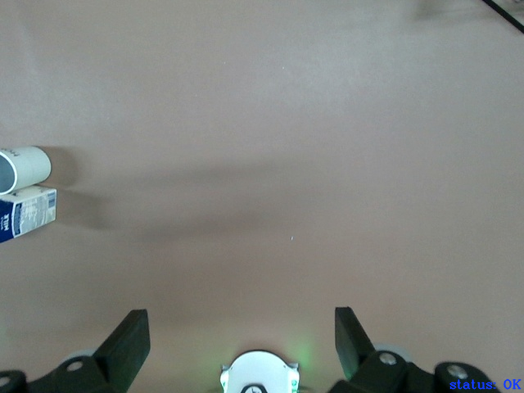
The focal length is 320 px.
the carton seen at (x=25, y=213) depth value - 0.58 m.
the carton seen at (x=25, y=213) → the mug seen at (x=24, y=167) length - 0.08 m.
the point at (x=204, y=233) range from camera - 0.67 m.
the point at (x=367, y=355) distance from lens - 0.11 m.
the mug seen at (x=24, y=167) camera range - 0.57 m.
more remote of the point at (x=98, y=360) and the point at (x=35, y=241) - The point at (x=35, y=241).
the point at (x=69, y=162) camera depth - 0.65 m.
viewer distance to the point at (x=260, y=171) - 0.63 m.
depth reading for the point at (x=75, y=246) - 0.70 m.
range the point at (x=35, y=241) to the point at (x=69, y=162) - 0.21 m.
